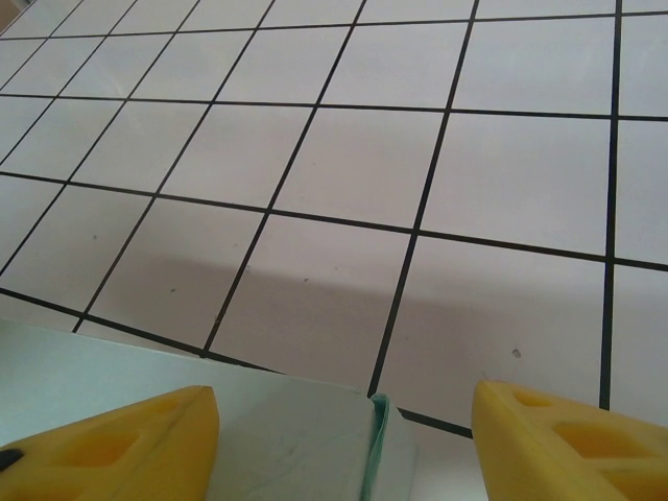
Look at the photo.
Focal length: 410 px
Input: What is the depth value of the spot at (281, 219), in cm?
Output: 27.2 cm
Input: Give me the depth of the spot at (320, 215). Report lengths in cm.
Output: 26.6 cm
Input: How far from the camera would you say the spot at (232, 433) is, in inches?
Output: 4.1 in
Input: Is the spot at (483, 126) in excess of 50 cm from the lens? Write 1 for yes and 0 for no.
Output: 0
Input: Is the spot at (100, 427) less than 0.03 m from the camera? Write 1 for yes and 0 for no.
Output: 0
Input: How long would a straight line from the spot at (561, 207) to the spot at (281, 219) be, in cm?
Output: 16.7 cm
